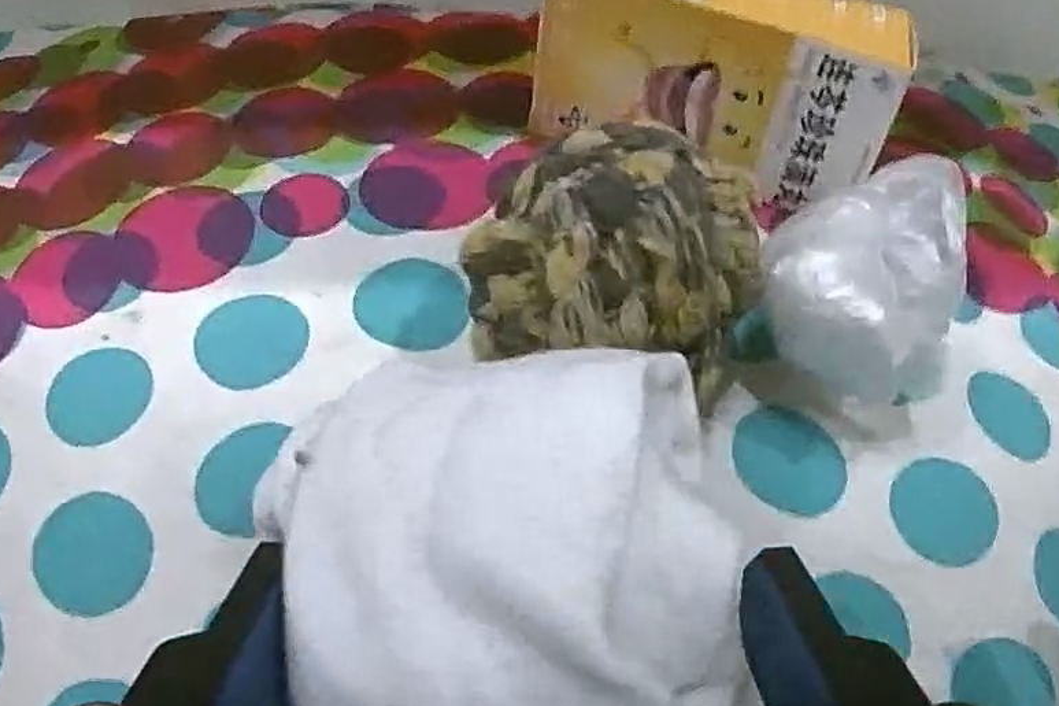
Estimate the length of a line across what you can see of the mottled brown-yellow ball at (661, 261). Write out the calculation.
Actual span ≈ 5.0 cm
Edge pixels: (481, 221), (759, 284)
Apparent span = √((759 - 481)² + (284 - 221)²) = 285 px
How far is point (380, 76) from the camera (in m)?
0.229
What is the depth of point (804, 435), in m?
0.163
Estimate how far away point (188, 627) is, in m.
0.129
